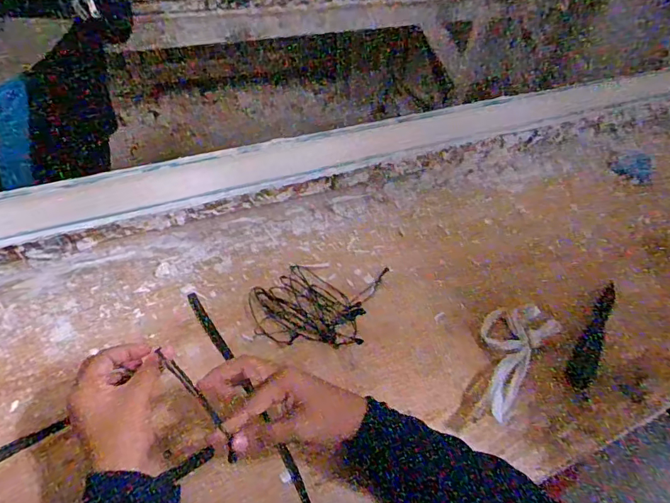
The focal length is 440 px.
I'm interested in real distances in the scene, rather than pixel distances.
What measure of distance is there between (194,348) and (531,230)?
0.513 meters

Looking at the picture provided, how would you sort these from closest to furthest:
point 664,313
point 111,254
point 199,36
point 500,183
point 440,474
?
point 440,474, point 664,313, point 111,254, point 500,183, point 199,36

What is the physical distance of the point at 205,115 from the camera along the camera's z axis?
1132 millimetres

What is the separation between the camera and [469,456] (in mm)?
414

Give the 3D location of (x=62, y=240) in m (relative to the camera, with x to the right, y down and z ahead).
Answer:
(-0.353, -0.014, 0.574)

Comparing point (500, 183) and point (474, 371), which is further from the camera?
point (500, 183)

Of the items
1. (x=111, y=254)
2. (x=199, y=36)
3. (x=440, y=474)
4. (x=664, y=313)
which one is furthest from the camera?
(x=199, y=36)

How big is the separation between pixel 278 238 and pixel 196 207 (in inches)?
4.92

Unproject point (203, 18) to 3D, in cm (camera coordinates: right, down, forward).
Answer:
(-39.8, -70.6, 134.5)

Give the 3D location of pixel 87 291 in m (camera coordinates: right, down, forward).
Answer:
(-0.315, 0.051, 0.565)

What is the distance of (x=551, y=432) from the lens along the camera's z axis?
47.6 centimetres

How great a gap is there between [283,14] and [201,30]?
10.20 inches

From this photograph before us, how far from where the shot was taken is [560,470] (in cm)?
43.6

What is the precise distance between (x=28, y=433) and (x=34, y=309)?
0.517 ft

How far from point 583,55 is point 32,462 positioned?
80.8 cm

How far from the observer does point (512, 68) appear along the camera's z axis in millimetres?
743

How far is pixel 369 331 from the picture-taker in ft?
1.813

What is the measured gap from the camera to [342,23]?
1467mm

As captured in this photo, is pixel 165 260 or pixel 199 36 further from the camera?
pixel 199 36

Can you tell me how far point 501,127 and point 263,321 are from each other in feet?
1.852

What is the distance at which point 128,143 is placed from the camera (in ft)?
3.543

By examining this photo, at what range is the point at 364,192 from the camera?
0.736 meters
